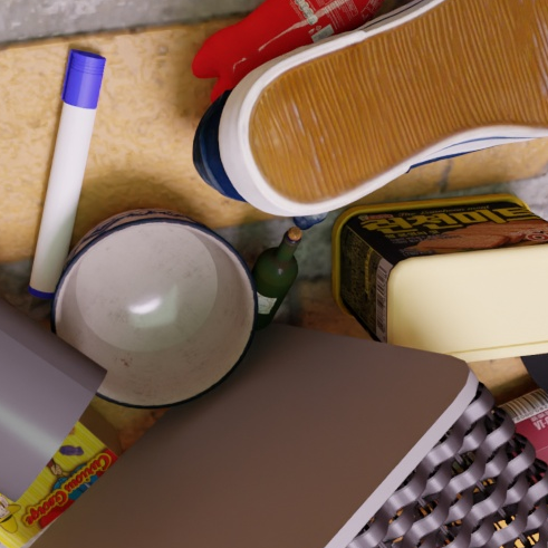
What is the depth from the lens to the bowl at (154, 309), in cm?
59.4
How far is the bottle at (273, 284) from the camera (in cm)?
59.4
